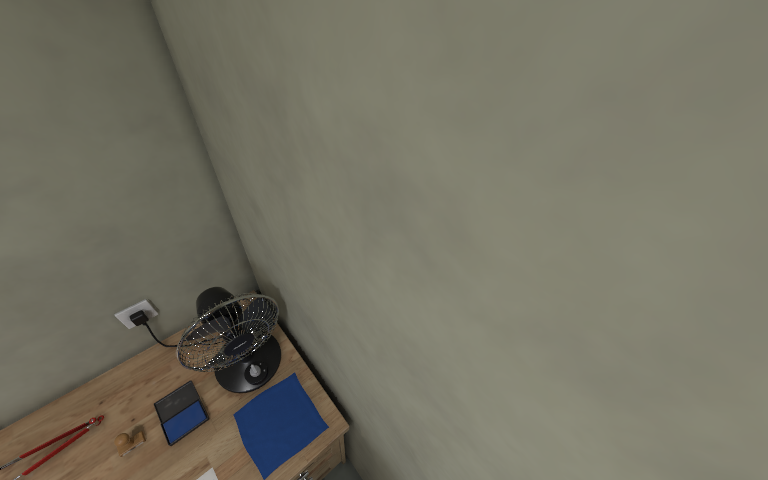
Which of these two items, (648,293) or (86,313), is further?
(86,313)

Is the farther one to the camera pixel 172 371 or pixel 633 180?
pixel 172 371

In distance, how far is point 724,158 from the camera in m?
0.12

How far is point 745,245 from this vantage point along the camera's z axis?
122 mm

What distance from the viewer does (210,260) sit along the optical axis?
3.429ft

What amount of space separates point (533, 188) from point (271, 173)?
431 millimetres

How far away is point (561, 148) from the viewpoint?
157 mm

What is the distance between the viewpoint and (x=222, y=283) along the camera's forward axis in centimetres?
114.2

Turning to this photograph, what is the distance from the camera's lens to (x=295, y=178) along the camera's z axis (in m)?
0.44

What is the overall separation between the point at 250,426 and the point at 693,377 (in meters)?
1.08

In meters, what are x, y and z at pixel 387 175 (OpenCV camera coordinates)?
(0.003, -0.055, 0.277)

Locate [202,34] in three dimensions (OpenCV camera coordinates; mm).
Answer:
(-260, -294, 465)

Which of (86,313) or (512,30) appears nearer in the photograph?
(512,30)

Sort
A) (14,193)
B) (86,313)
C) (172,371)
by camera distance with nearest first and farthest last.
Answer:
(14,193), (86,313), (172,371)

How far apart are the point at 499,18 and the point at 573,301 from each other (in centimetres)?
15.6

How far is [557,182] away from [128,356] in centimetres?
134.7

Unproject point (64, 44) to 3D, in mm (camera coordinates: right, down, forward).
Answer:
(-546, -334, 556)

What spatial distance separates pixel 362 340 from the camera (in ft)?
1.80

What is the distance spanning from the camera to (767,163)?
10.8 cm

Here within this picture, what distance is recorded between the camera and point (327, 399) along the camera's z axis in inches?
40.36

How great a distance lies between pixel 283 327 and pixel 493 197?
4.020 ft

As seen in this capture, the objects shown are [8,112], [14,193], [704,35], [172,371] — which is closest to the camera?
[704,35]
